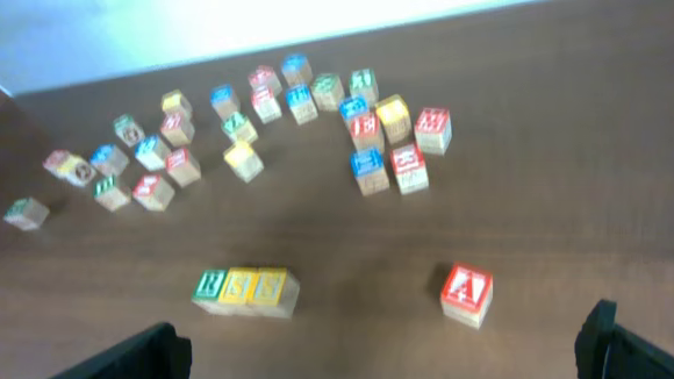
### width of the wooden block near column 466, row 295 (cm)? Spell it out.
Three centimetres

